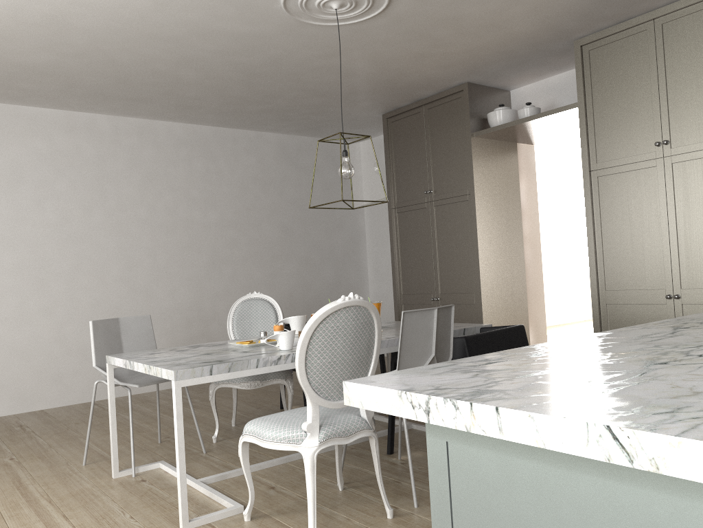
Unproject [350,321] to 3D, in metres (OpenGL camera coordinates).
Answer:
(0.00, -0.20, -2.09)

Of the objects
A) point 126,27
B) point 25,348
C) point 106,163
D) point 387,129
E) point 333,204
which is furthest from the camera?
point 333,204

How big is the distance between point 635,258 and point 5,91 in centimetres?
449

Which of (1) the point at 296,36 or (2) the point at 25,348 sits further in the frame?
(2) the point at 25,348

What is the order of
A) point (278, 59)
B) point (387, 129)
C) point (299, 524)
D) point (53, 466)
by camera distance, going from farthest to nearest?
point (387, 129), point (278, 59), point (53, 466), point (299, 524)

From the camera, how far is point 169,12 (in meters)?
3.30

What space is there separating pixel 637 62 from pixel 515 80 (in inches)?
47.5

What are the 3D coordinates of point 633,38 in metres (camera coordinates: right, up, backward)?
(1.76, 1.40, -3.80)

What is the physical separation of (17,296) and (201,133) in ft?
6.94

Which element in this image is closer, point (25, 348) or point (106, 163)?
point (25, 348)

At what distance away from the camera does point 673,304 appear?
12.0 feet

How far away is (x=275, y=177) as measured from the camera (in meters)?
6.12

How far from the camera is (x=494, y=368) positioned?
0.99 meters

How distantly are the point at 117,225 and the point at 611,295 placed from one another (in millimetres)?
3897

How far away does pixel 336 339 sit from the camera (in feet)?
6.81

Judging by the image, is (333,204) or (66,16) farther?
(333,204)

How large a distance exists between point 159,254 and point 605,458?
202 inches

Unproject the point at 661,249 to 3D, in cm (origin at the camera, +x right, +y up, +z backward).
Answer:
(189, 9, -371)

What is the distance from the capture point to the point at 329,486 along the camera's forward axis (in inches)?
102

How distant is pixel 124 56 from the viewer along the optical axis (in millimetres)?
3877

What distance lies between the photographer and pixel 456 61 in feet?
14.3

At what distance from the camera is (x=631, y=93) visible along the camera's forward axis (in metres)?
3.82

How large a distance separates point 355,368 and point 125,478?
144 cm
